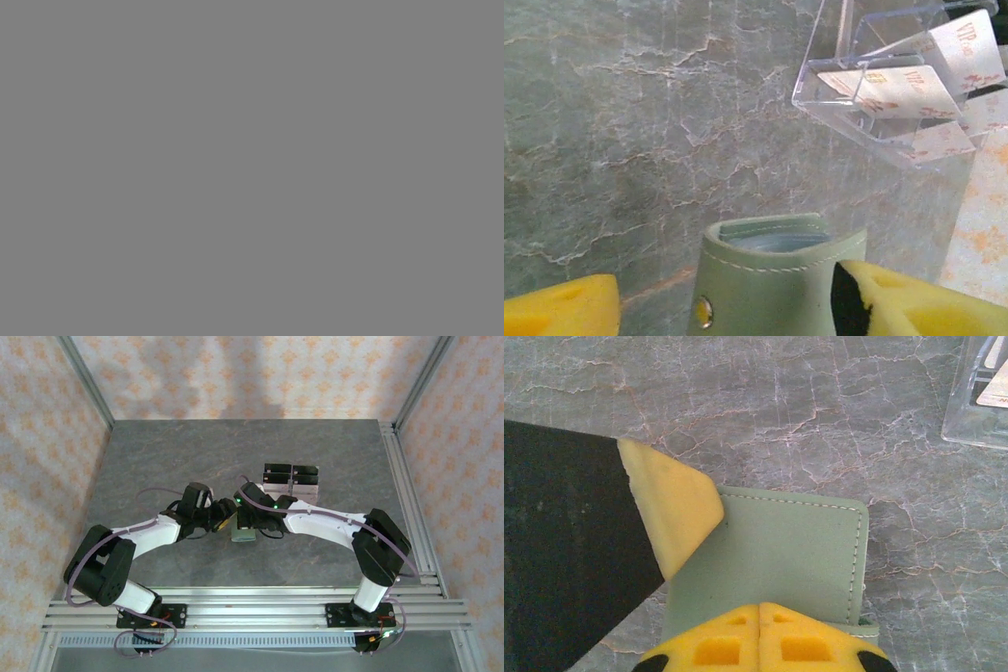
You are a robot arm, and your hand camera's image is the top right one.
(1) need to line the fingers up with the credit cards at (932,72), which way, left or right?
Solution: Right, as far as I can tell.
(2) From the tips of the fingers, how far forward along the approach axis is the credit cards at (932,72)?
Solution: It's 109 mm.
